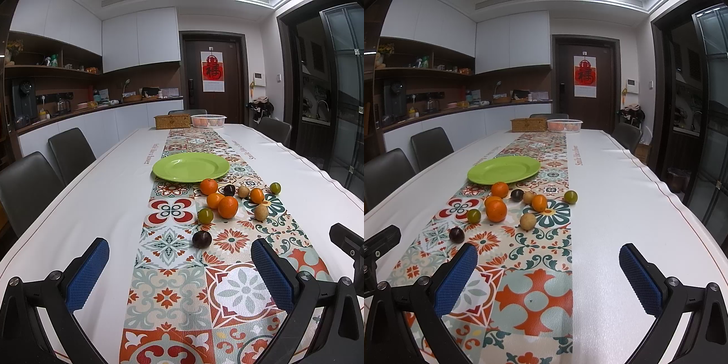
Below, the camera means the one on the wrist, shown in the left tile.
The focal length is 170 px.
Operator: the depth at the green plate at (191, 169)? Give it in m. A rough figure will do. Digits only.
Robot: 0.50
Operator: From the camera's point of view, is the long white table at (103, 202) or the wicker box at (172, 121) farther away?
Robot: wicker box
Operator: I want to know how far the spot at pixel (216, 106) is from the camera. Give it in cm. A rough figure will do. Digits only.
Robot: 244
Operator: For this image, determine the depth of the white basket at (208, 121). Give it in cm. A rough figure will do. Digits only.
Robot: 115
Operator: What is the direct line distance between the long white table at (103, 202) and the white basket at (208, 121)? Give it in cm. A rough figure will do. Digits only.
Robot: 98
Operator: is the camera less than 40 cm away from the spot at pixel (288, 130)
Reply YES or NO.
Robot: NO.
